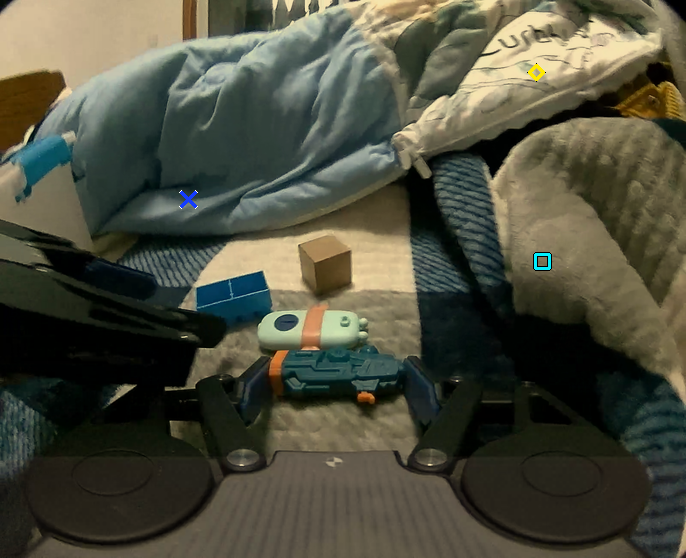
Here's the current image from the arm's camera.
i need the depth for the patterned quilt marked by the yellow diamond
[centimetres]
Approximately 18.3cm.

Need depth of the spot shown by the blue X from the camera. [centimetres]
Roughly 28.4cm.

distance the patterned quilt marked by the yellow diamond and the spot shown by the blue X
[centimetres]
They're about 34.2cm apart.

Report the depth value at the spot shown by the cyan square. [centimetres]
I'd estimate 12.5cm.

